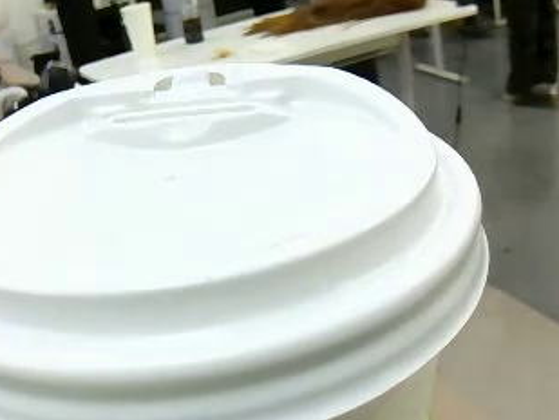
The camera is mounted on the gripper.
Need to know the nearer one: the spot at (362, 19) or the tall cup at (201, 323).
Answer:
The tall cup at (201, 323)
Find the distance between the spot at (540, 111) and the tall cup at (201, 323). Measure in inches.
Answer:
Approximately 154.9 in
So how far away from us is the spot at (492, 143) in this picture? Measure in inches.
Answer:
Approximately 130.2 in
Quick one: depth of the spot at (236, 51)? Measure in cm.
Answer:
Approximately 182.3 cm
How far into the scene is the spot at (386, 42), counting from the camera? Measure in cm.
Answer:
Approximately 200.5 cm
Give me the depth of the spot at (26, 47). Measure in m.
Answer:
Approximately 5.492 m
